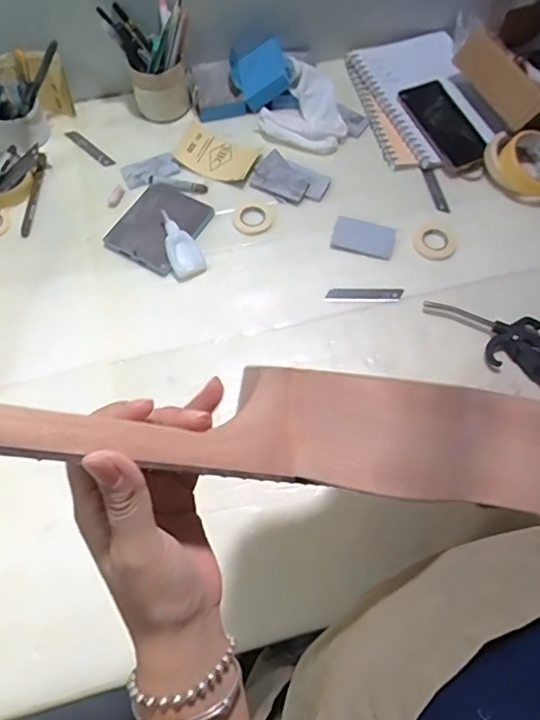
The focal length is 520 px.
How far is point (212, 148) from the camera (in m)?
0.743
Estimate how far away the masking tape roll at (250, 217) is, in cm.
71.0
